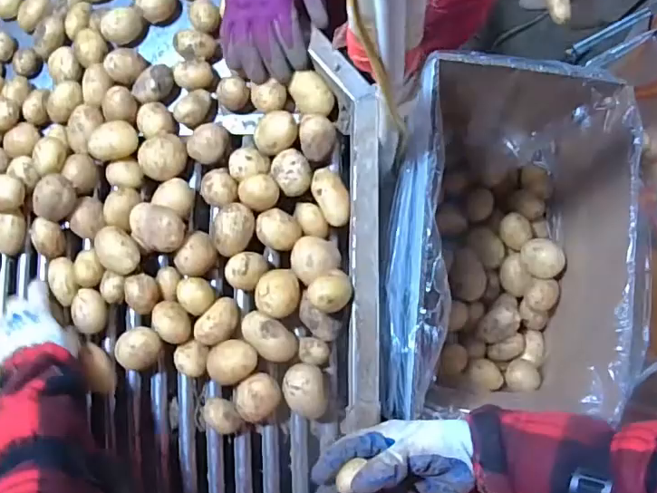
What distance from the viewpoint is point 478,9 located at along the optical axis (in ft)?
2.541

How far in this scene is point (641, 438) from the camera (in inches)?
14.50

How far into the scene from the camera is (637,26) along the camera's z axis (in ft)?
2.161

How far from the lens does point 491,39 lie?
137.6cm

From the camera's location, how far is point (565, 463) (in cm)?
39.5

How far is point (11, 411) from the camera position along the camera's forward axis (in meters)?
0.393

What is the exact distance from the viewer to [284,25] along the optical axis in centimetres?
53.5

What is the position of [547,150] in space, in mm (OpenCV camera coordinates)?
(285, -125, 681)

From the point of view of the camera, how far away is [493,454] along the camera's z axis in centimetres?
43.3

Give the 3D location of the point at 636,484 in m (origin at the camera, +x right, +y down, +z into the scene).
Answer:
(0.230, 0.187, 0.350)

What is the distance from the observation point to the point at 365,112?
0.554 metres

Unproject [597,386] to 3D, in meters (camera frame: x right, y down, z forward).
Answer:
(0.298, 0.160, 0.558)
